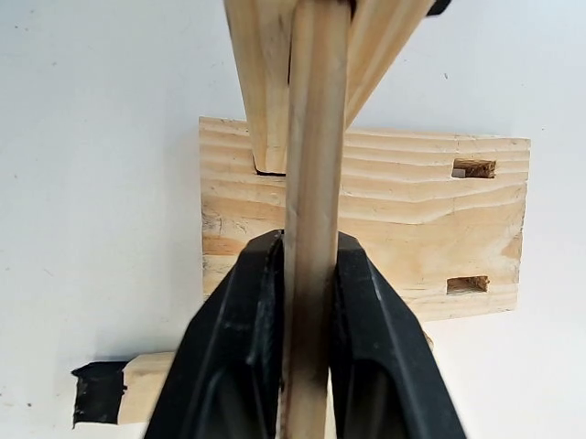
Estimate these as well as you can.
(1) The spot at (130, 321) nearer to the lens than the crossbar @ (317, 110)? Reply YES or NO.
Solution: NO
